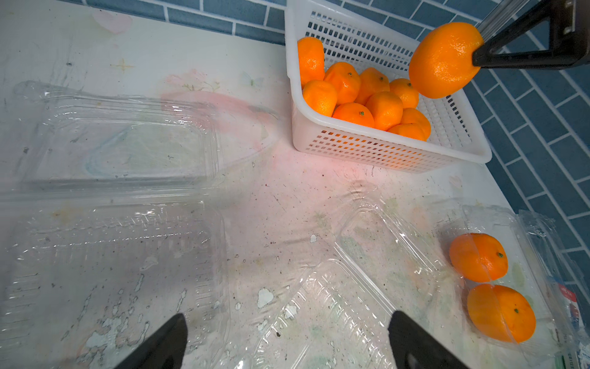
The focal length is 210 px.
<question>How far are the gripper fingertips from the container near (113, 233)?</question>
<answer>23.0 centimetres</answer>
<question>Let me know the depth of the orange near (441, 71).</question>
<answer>24.1 centimetres</answer>
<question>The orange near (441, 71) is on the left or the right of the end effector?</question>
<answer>right</answer>
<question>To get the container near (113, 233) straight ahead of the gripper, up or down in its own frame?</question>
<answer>down</answer>
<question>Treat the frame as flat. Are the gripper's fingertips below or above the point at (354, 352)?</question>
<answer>above</answer>
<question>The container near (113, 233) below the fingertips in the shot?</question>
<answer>no</answer>
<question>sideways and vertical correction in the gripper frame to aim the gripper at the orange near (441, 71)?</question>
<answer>right by 17.9 centimetres / up by 10.1 centimetres</answer>
